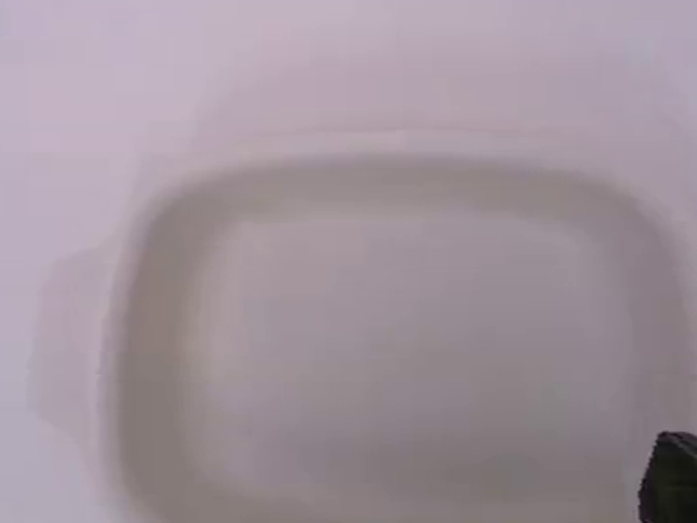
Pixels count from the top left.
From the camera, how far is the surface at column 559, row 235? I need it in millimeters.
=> About 255 mm
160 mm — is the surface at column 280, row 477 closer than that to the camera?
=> No
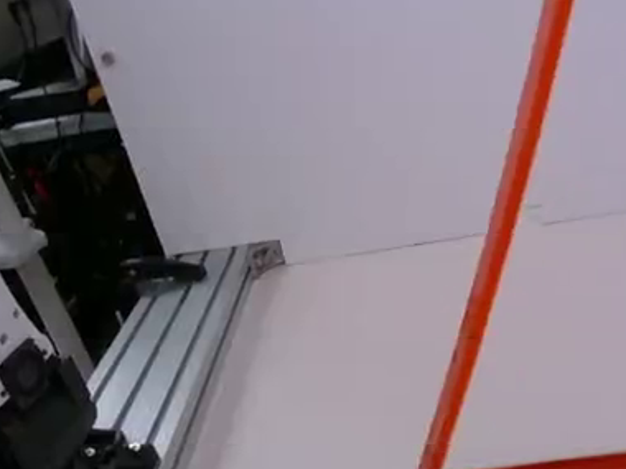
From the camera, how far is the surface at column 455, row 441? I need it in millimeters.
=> About 516 mm
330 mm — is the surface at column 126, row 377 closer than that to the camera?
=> No
